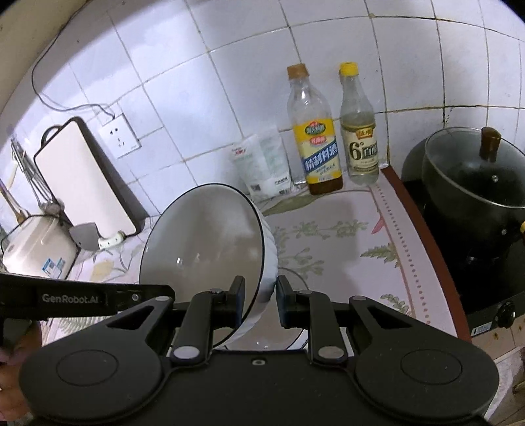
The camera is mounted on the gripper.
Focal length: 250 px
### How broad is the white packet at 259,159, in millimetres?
105 mm

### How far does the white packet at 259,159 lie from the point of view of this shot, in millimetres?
485 mm

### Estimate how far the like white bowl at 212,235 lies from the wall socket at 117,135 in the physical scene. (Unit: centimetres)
47.9 cm

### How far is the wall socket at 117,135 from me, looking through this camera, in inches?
18.8 in

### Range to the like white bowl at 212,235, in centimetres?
17.4 cm

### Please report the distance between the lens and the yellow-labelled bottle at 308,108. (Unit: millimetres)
387 mm

